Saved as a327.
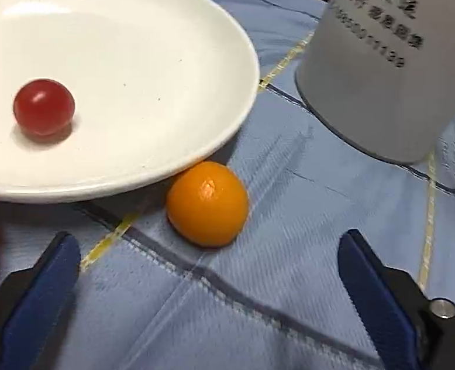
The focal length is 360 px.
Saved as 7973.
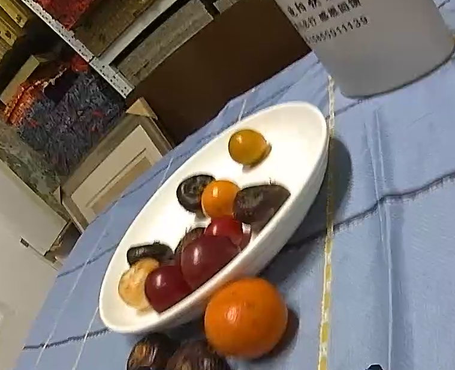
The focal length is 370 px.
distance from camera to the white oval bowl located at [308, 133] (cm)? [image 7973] 30.8
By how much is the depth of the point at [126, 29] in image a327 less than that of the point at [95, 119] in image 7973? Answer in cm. 123.0
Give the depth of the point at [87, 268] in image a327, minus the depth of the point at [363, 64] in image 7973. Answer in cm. -17.1
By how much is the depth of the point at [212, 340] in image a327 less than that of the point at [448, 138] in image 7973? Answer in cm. 7.4
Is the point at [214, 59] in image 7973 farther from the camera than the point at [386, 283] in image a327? Yes
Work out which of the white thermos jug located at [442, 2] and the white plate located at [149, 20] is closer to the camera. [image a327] white thermos jug
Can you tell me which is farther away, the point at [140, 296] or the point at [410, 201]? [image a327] point at [410, 201]
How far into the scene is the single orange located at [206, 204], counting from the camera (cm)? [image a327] 15.0
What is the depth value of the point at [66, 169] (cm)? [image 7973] 164.7
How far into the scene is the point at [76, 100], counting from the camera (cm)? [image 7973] 145.3
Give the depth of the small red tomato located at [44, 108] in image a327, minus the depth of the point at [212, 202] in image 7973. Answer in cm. -15.3
